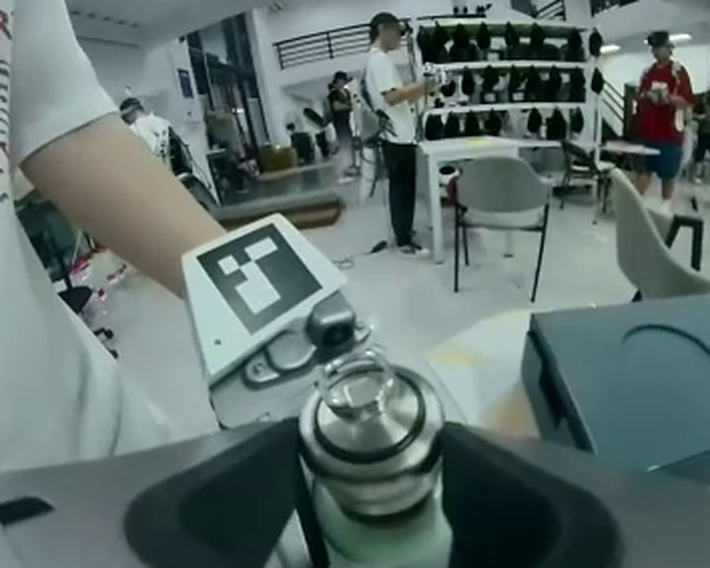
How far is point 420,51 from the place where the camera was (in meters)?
2.346

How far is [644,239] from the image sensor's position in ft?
1.754

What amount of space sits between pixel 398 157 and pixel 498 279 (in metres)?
1.080

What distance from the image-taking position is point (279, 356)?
16.0cm

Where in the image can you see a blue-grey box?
[672, 382]

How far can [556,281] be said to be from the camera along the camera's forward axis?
5.529 feet

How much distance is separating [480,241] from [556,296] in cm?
86.4

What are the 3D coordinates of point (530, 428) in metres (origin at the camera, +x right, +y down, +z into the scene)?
(0.143, 0.121, 0.212)

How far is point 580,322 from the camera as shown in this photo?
205 mm

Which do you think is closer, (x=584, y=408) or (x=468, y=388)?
(x=584, y=408)

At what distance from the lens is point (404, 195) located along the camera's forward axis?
7.080 feet

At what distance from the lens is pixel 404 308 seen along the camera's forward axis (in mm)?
1780

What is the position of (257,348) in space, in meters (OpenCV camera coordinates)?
(-0.052, 0.034, 0.155)

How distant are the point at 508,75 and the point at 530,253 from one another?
1954mm

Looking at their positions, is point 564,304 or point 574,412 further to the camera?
point 564,304

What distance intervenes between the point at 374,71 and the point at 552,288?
5.926 ft

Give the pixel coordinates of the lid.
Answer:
(368,434)

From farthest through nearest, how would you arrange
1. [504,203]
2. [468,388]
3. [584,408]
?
[504,203]
[468,388]
[584,408]

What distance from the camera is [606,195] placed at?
257.0 cm
